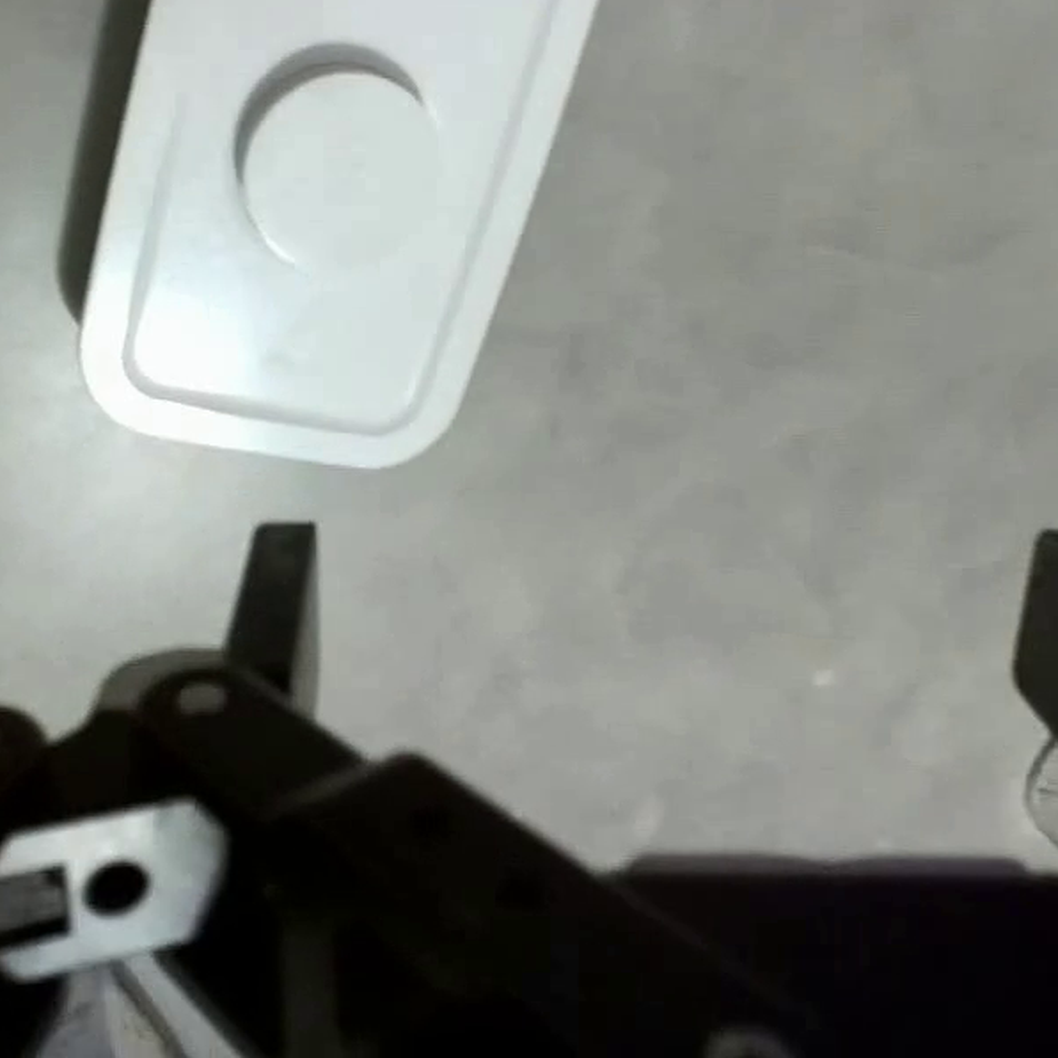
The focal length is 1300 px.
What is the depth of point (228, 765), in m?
0.11
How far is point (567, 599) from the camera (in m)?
0.44
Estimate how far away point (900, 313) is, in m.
0.43
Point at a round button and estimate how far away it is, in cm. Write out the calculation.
Position in the image: (338, 150)
Edges: (242, 185), (440, 152)
Apparent size = √((440 - 242)² + (185 - 152)²) = 201 px
Physical size ≈ 5.4 cm
Distance from the camera = focal length · physical size / apparent size = 1300 · 5.4 / 201 = 34.9 cm
